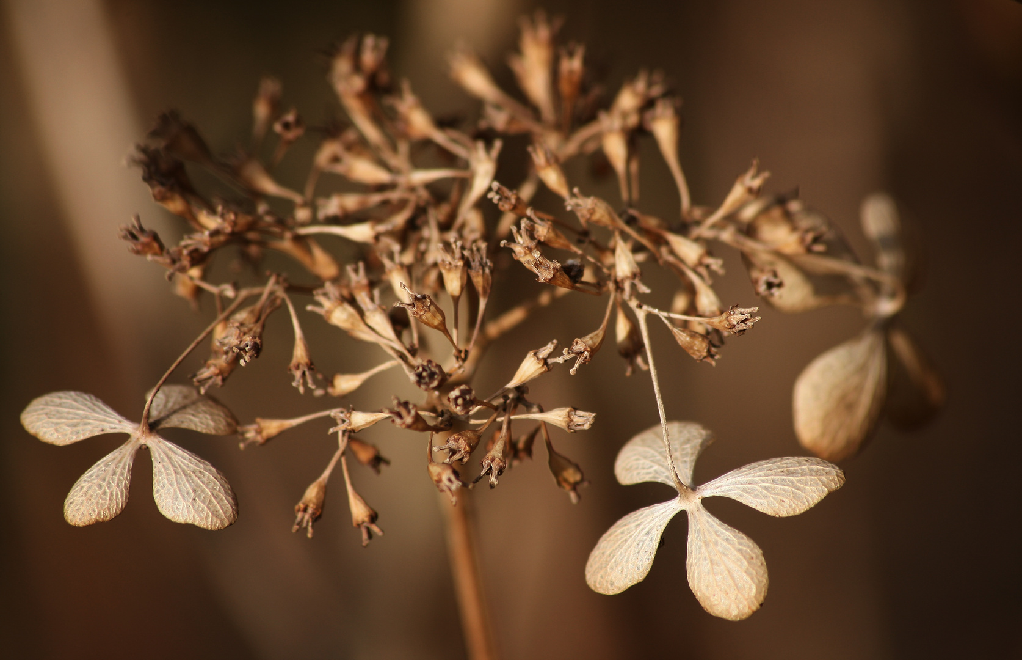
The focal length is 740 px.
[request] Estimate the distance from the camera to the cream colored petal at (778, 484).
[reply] 7 centimeters
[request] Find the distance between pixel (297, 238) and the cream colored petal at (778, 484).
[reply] 6 centimeters
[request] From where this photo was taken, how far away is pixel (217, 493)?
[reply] 7 centimeters
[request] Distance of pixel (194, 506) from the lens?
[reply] 7 centimeters
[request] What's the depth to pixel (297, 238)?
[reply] 8 centimeters
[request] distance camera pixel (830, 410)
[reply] 9 centimeters
